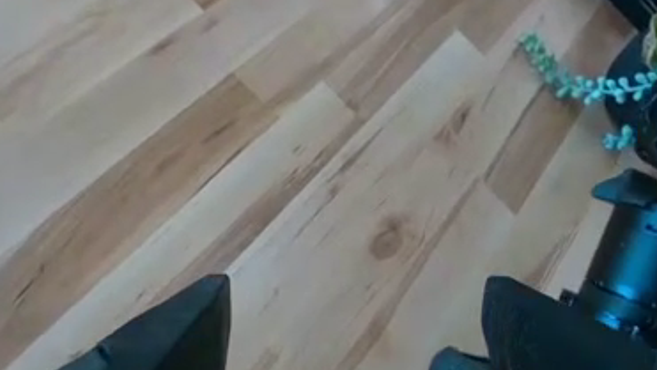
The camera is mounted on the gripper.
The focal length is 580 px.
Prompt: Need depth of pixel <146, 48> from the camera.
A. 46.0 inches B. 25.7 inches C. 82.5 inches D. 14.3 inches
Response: D

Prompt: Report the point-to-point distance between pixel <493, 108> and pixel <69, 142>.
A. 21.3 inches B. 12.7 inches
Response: B

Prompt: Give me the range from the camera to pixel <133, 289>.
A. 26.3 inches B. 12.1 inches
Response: B

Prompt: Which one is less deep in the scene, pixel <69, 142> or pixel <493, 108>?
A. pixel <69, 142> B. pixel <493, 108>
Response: A

